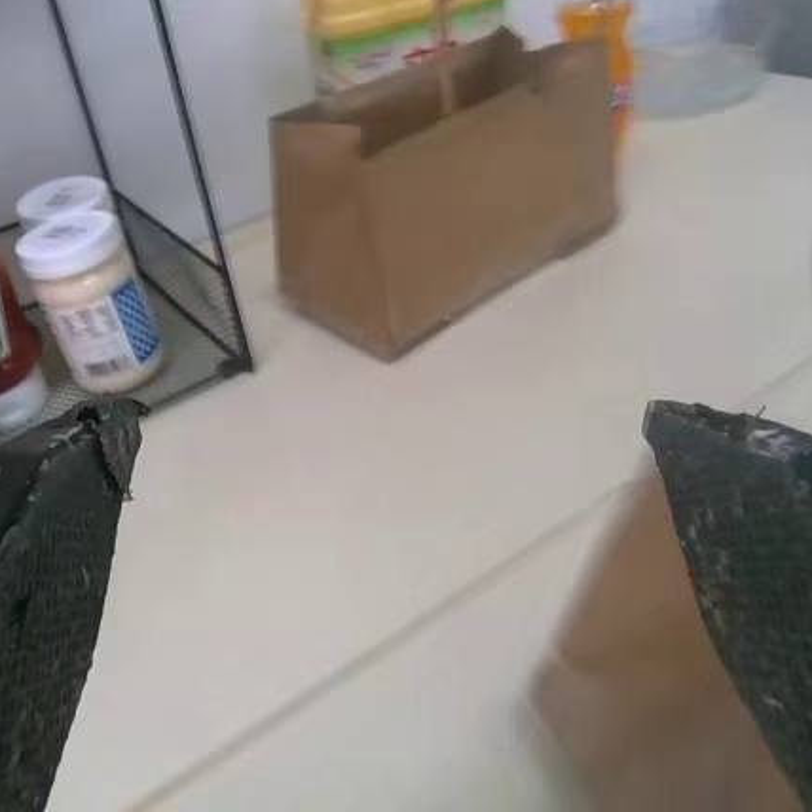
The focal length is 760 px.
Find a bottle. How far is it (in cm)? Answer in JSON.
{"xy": [585, 16], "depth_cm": 54.3}
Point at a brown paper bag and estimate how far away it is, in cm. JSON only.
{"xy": [429, 184], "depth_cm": 40.0}
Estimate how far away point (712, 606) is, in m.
0.086
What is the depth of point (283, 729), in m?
0.268
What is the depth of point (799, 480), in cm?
7.0
